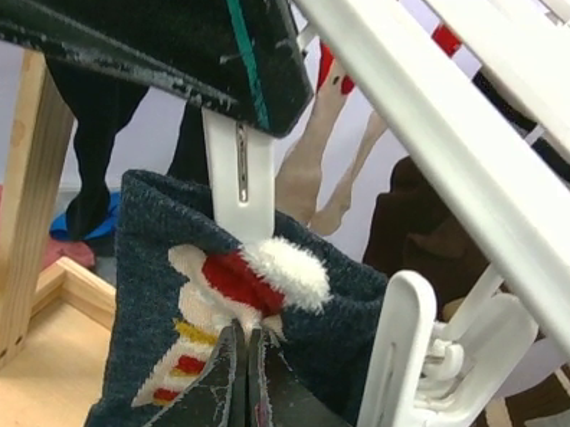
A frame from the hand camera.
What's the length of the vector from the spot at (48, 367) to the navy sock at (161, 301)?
roughly 46.2 cm
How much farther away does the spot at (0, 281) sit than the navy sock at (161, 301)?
roughly 29.5 cm
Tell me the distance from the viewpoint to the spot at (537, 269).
roughly 9.2 cm
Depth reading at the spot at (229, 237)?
roughly 13.4 cm
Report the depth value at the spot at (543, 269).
roughly 9.1 cm
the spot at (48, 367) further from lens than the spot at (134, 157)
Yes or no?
no
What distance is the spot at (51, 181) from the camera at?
roughly 41.7 cm
